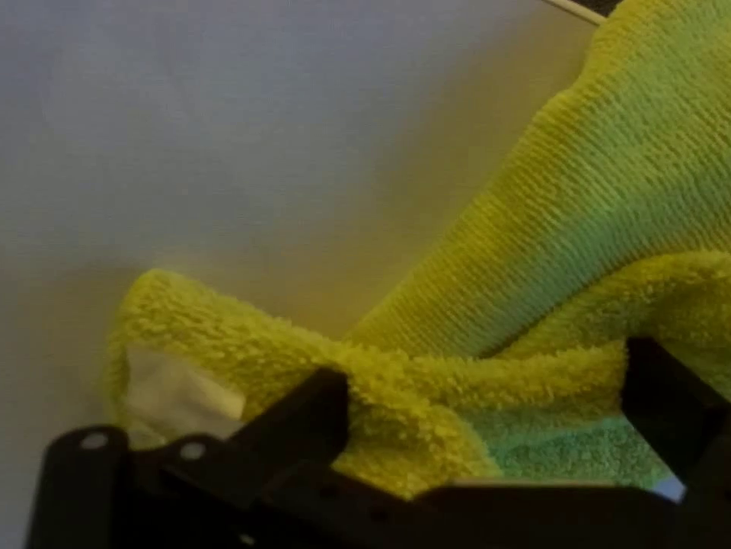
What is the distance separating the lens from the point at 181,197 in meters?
0.152

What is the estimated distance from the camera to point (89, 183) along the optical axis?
150 mm

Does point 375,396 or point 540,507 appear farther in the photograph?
point 375,396

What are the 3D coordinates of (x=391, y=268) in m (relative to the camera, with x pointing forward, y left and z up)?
(0.162, -0.007, 0.002)

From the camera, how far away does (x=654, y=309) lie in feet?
0.472

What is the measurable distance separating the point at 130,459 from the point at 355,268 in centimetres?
8.1

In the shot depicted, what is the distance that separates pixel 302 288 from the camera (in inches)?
6.38

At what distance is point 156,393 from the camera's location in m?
0.156

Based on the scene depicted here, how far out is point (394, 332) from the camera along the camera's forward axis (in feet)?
0.510

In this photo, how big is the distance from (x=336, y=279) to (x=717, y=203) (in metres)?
0.100

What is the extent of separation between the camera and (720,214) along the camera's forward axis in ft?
0.458

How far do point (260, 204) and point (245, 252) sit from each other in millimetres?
15

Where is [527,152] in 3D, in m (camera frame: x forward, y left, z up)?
(0.140, -0.040, 0.031)

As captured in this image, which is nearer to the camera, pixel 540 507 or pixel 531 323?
pixel 540 507

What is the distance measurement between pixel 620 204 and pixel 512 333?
0.042m

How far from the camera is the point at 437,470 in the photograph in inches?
5.53

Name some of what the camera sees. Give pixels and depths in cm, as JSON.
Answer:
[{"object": "tag", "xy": [175, 392], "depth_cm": 15.4}, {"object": "worktop", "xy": [138, 152], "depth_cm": 14.8}, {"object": "towel", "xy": [671, 168], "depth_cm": 13.5}]
